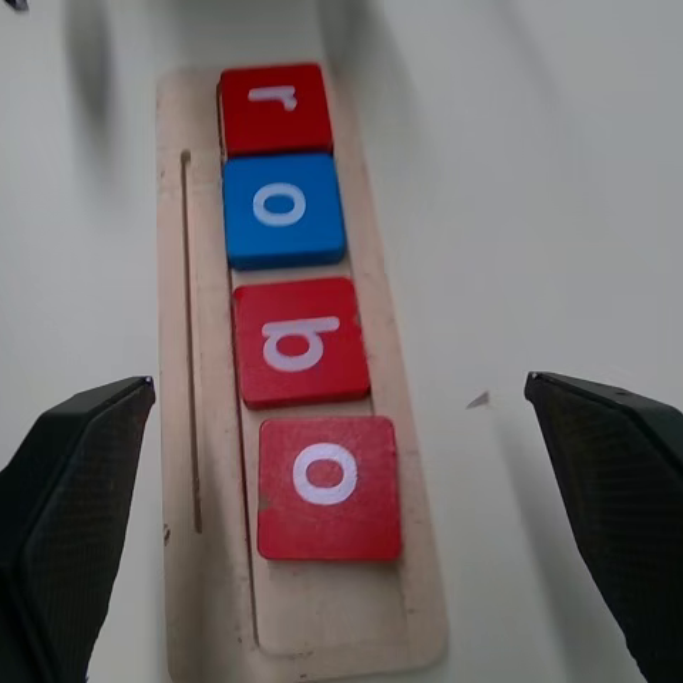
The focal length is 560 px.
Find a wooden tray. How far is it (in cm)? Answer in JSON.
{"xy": [256, 619], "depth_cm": 11.6}
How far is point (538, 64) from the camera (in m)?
0.170
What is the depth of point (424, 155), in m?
0.158
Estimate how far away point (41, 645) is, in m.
0.061
